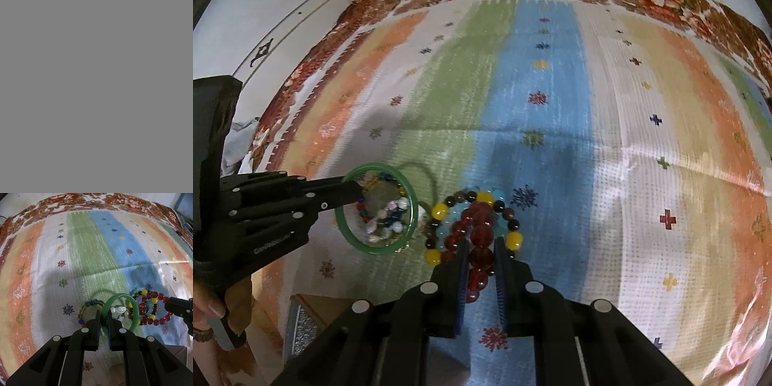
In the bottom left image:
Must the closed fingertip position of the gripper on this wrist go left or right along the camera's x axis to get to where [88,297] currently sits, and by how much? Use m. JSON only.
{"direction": "left", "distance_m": 0.027}

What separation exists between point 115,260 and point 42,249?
0.730 feet

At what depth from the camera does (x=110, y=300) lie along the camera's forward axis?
4.90 inches

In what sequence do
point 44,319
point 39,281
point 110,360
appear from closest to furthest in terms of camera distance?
point 110,360 → point 44,319 → point 39,281

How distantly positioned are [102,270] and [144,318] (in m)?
0.139

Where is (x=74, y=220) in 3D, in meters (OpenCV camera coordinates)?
(-0.102, -0.293, 0.301)

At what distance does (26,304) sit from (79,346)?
18.1 cm

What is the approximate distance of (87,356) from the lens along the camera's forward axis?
135 mm

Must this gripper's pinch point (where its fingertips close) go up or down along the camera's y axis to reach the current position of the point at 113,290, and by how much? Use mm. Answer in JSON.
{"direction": "up", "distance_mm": 35}

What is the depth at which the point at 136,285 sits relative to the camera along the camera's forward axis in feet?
0.647

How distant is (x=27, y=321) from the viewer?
14.9cm

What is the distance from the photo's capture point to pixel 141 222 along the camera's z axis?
358 millimetres

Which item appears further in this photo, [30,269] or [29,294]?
[30,269]

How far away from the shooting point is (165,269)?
229 mm

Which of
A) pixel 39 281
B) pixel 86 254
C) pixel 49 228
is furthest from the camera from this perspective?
pixel 49 228

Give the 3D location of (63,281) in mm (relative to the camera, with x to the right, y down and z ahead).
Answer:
(-73, -17, 190)

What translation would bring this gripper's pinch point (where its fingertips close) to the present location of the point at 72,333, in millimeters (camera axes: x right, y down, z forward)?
(-56, 44, 22)

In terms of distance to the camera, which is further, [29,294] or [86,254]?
[86,254]

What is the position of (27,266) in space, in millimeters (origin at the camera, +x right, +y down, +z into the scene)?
(-197, -65, 201)

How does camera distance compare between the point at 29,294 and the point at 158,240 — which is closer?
the point at 29,294

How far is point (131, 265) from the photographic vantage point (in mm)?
218

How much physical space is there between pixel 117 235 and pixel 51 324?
0.314m

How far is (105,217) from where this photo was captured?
0.330 metres

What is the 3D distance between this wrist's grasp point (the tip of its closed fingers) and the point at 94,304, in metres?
0.050

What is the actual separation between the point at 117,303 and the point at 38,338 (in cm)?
18.2

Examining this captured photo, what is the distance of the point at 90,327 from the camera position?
0.088 metres

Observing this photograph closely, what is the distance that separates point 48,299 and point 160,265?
0.323m
